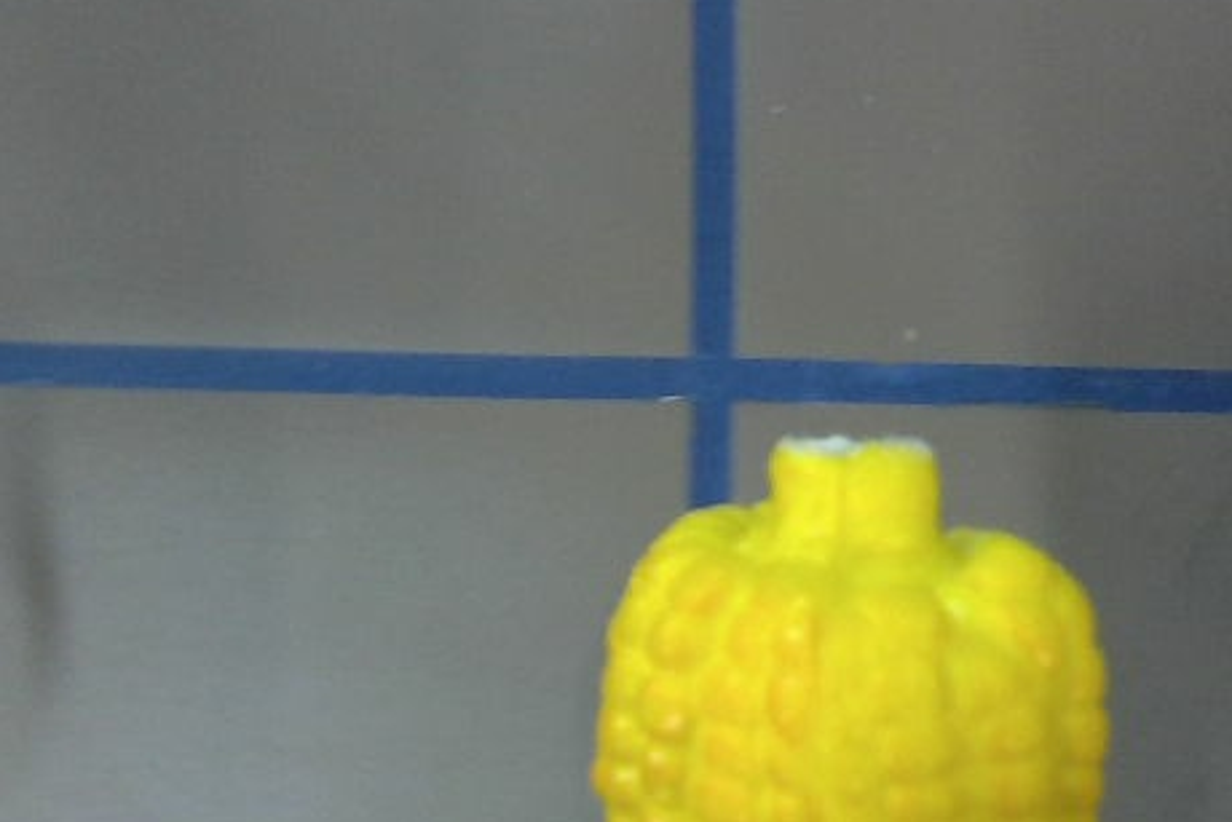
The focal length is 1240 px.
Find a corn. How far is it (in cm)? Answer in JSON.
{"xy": [844, 772], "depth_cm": 10.7}
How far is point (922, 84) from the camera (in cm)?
27.4
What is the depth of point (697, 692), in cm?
11.3
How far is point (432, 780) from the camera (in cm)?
28.5
